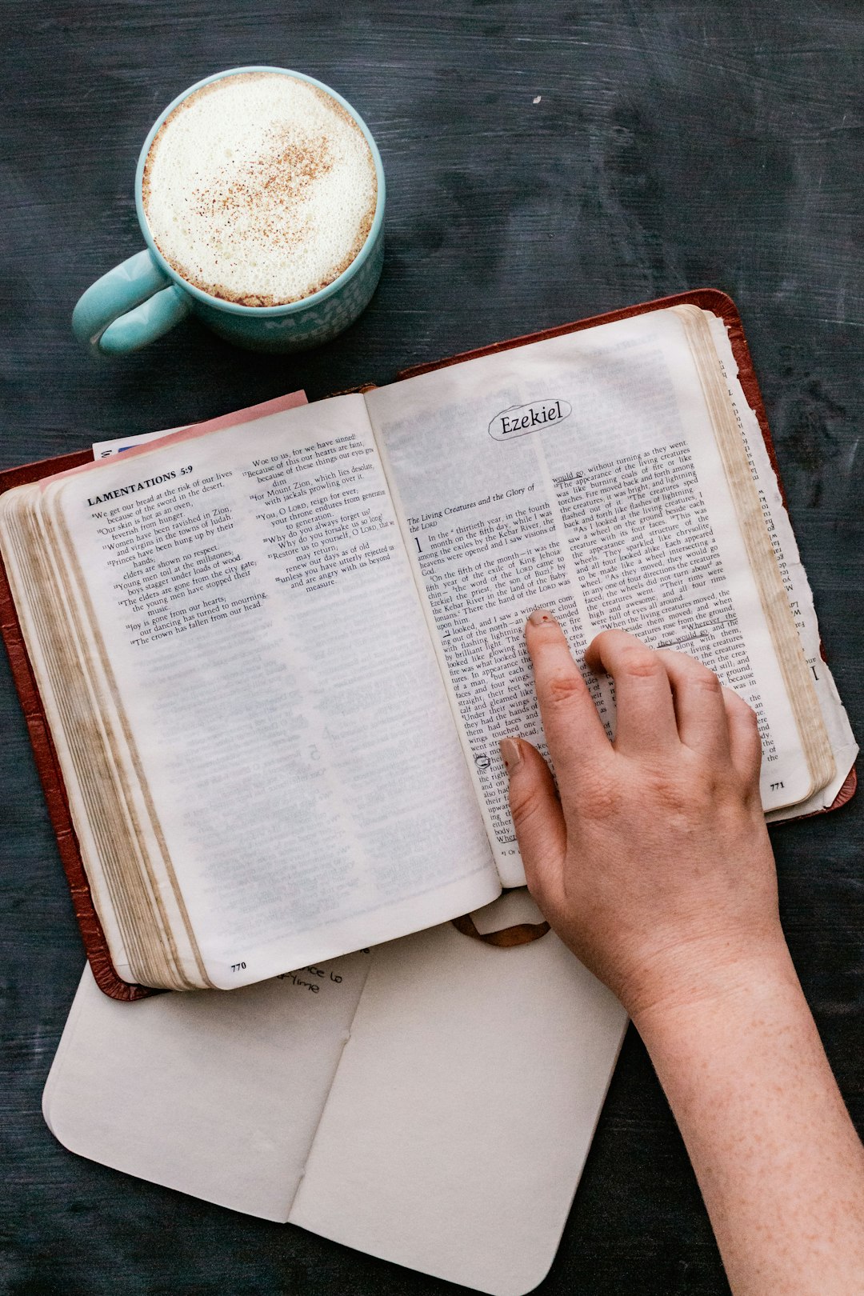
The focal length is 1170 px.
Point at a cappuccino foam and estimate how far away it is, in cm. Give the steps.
Position in the image: (259, 190)
Edge pixels: (148, 161), (374, 215)
Span in the image = sqrt((374 - 148)**2 + (215 - 161)**2) = 232 px
Real span ~ 8.1 cm
Distance = focal length * real span / span in the image = 1170 * 8.1 / 232 = 40.8 cm
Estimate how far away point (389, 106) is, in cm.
48.2
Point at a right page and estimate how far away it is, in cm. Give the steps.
Position in the image: (577, 532)
Edge pixels: (487, 357), (767, 808)
Span in the image = sqrt((767 - 487)**2 + (808 - 357)**2) = 531 px
Real span ~ 21.6 cm
Distance = focal length * real span / span in the image = 1170 * 21.6 / 531 = 47.6 cm
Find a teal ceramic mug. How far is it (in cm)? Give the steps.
Position in the image: (174, 297)
Edge pixels: (73, 320), (381, 238)
Span in the image = sqrt((381 - 73)**2 + (320 - 238)**2) = 319 px
Real span ~ 11.5 cm
Distance = focal length * real span / span in the image = 1170 * 11.5 / 319 = 42.2 cm
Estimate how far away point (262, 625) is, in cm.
47.1
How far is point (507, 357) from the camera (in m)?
0.47
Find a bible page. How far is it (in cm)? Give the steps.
Position in the image: (278, 687)
Edge pixels: (200, 438), (355, 946)
Span in the image = sqrt((355 - 200)**2 + (946 - 438)**2) = 531 px
Real span ~ 21.4 cm
Distance = focal length * real span / span in the image = 1170 * 21.4 / 531 = 47.2 cm
